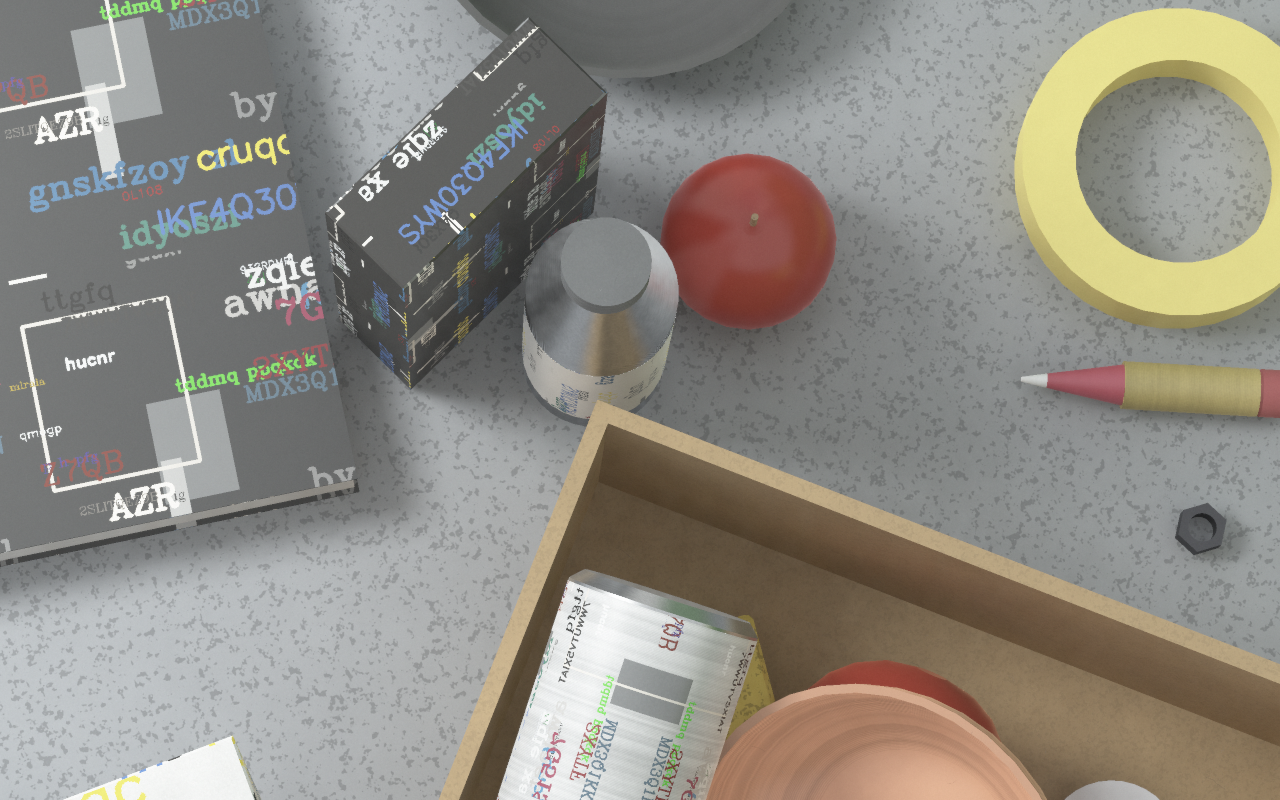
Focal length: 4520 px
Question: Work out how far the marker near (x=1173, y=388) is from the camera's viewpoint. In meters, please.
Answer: 1.64 m

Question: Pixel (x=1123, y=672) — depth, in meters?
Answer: 1.60 m

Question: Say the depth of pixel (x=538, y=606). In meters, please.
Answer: 1.53 m

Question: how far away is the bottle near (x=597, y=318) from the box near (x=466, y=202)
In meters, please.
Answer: 0.06 m

